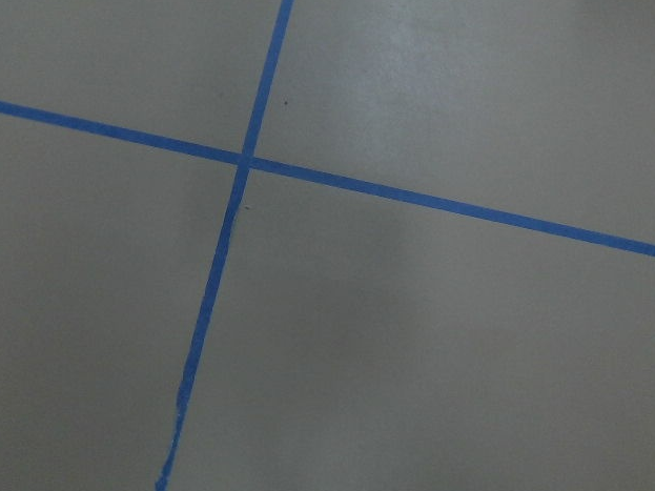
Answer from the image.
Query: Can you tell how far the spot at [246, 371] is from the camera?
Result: 373 millimetres
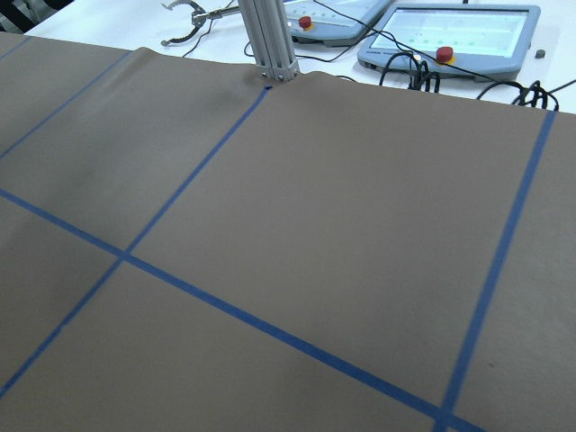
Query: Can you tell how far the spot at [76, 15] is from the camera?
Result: 1380 millimetres
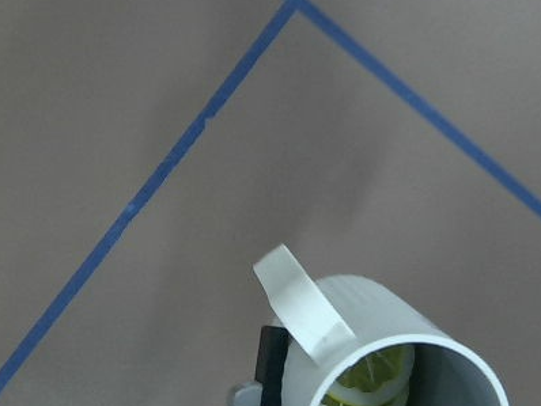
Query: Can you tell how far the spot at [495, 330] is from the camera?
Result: 514 millimetres
